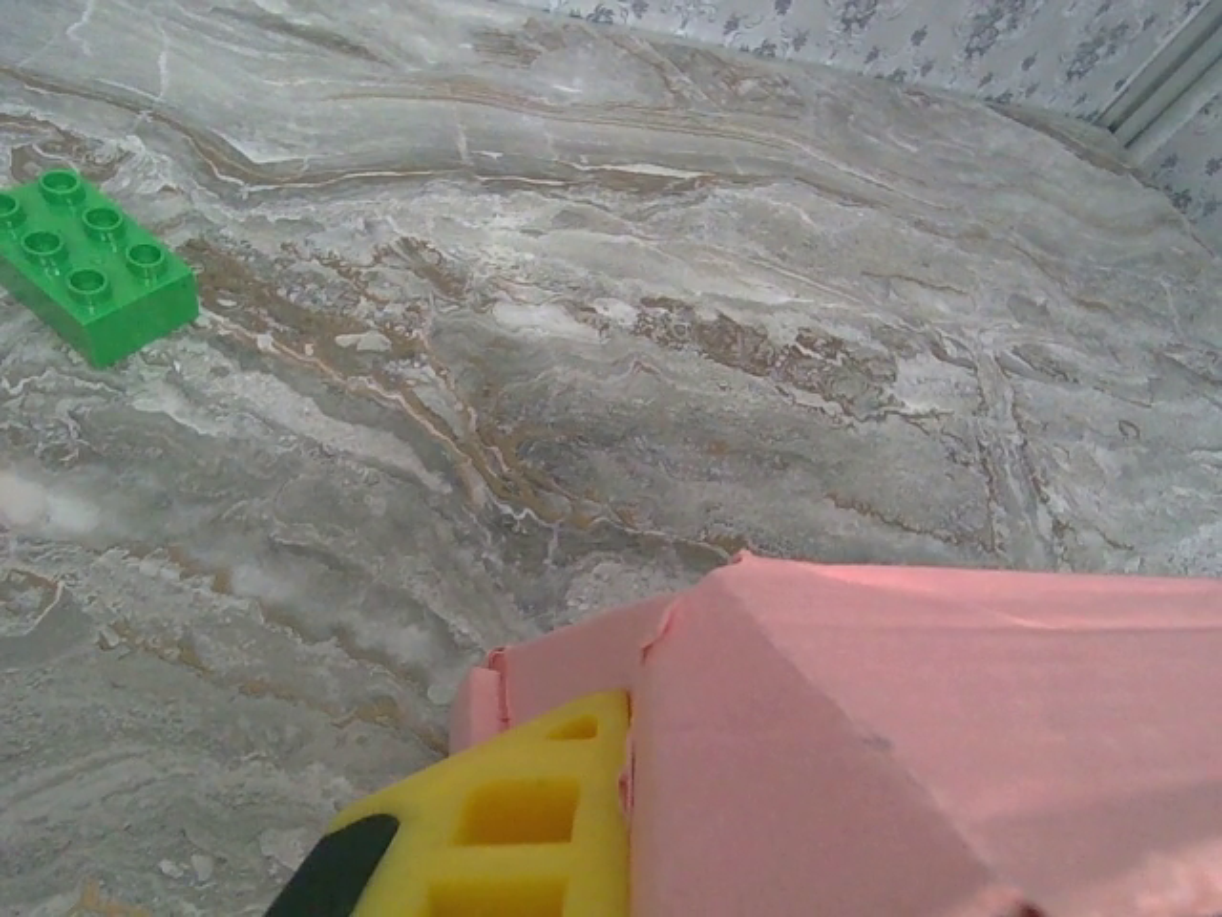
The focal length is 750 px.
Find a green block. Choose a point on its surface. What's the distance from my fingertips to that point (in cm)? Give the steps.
Where the fingertips would meet: pixel (630, 741), depth ≈ 9.3 cm
Green block: pixel (96, 276), depth ≈ 19.2 cm
Ahead = object depth − fingertip depth = 19.2 − 9.3 = 9.9 cm
Right of the fingertips ≈ -13.7 cm
Down from the fingertips ≈ -8.3 cm
Distance = √(ahead² + right² + down²) = √(9.9² + (-13.7)² + (-8.3)²) = 18.8 cm
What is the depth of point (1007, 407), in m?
0.34
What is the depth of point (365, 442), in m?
0.22
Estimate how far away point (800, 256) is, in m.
0.34
